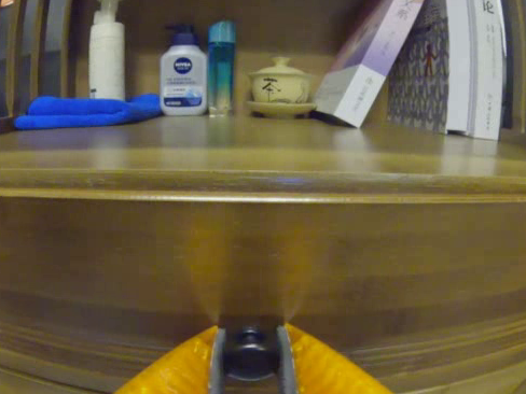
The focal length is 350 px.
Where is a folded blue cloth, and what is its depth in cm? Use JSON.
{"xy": [86, 112], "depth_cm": 31.9}
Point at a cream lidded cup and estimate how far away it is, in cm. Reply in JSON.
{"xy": [281, 82], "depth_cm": 37.8}
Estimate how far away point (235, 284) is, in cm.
12.9
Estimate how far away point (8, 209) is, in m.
0.12
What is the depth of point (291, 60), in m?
0.45
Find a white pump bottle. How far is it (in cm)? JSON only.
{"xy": [108, 46], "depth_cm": 35.8}
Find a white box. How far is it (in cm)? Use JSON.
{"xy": [374, 45], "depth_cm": 29.3}
